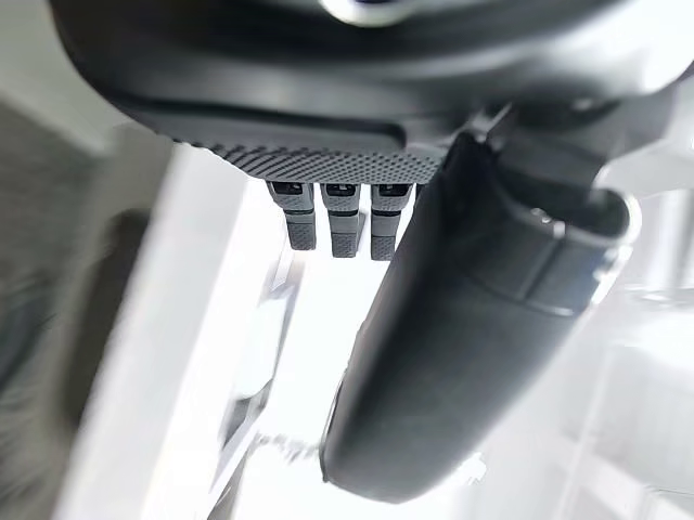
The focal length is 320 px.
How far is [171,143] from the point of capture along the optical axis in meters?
0.34

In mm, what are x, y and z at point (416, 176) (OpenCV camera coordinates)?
(14, -27, 86)

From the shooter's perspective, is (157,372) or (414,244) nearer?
(414,244)

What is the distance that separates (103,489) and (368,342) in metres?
0.25

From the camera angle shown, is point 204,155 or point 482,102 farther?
point 204,155

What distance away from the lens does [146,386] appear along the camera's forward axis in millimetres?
211

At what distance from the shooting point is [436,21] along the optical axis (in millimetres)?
35

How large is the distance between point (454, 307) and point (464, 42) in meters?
0.03

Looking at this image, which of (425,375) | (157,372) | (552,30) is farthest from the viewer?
(157,372)

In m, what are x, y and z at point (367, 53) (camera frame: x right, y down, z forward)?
(0.000, -0.027, 0.038)

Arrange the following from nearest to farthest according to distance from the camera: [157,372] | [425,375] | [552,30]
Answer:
1. [552,30]
2. [425,375]
3. [157,372]

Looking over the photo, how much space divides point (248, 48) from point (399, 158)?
1.53 inches

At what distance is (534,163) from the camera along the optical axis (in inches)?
1.69

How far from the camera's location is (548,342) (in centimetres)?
4.7

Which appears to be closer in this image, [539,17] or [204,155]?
[539,17]

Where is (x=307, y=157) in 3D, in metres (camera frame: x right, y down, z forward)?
(-0.013, -0.027, 0.073)

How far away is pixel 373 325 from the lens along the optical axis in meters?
0.06

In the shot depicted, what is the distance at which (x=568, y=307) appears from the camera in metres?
0.04

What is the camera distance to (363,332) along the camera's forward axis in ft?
0.21

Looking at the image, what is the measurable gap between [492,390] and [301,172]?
7.0 cm

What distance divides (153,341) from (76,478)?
101mm

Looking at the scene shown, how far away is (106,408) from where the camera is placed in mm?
208
